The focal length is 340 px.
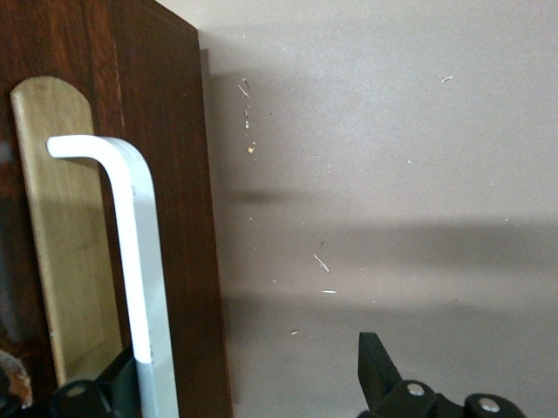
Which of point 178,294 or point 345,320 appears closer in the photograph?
point 178,294

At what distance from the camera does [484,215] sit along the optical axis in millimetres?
218

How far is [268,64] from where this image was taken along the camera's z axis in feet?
0.801

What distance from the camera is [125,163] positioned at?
116 millimetres

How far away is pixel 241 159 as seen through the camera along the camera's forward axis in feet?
0.862

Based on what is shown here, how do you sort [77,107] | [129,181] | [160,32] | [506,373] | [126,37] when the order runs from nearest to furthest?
[129,181], [77,107], [126,37], [160,32], [506,373]

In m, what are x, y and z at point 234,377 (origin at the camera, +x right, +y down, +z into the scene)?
(-0.042, 0.147, 0.299)

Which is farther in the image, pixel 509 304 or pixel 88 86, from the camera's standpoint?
pixel 509 304

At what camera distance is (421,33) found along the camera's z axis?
0.212 m

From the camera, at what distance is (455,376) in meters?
0.240

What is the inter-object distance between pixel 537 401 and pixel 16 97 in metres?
0.334

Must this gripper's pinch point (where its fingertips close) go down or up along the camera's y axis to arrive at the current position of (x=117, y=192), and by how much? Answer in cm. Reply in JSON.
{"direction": "up", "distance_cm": 6.9}

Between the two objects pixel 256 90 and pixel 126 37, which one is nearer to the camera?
pixel 126 37

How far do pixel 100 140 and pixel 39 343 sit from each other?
0.263ft

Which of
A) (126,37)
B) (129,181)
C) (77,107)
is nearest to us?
(129,181)

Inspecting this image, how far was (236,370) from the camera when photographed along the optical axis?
297mm

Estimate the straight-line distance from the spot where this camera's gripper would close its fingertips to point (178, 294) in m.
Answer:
0.081

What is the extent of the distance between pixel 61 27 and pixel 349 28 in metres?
0.167

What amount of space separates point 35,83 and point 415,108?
204 mm

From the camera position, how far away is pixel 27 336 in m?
0.124

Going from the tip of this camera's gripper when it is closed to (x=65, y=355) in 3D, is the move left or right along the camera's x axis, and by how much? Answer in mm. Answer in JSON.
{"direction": "left", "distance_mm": 73}

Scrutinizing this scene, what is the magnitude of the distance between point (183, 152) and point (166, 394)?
15.2cm

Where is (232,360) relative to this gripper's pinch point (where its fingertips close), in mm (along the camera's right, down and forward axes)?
(-33, 68, 132)

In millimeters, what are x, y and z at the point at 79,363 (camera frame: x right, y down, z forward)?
(-81, 61, 135)

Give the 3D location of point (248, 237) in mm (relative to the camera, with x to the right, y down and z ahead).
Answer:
(-26, 20, 272)

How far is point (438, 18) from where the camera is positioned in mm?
208

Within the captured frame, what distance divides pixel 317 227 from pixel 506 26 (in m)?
0.170
